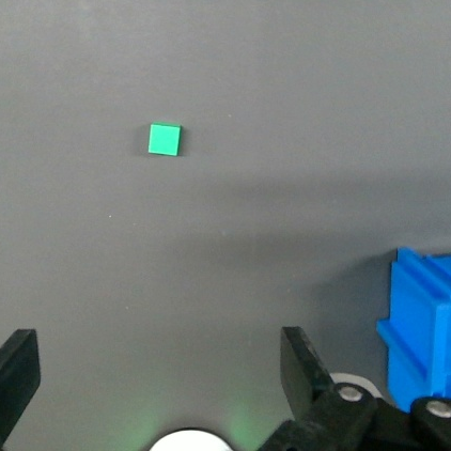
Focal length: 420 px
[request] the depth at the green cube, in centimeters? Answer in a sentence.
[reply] The depth at the green cube is 53 centimetres.
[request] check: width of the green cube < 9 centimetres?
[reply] yes
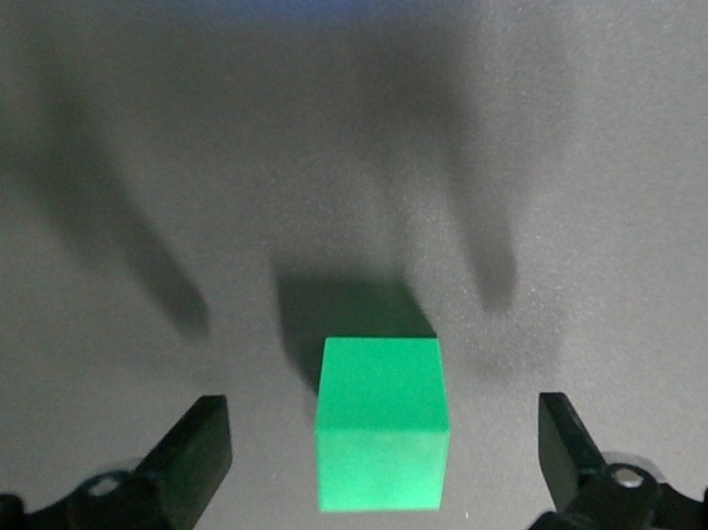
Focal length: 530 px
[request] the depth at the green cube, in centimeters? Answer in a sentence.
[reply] The depth at the green cube is 14 centimetres.
